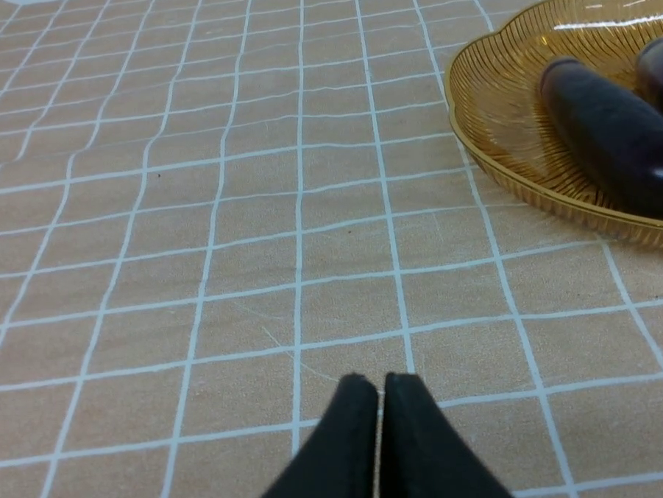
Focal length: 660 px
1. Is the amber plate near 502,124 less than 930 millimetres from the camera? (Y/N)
Y
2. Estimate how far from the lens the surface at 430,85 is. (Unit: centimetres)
~45.2 centimetres
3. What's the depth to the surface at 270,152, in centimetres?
~41.7 centimetres
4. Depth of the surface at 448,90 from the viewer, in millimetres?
~365 millimetres
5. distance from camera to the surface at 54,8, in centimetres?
~67.1 centimetres
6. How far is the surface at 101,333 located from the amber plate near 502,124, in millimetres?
~248 millimetres
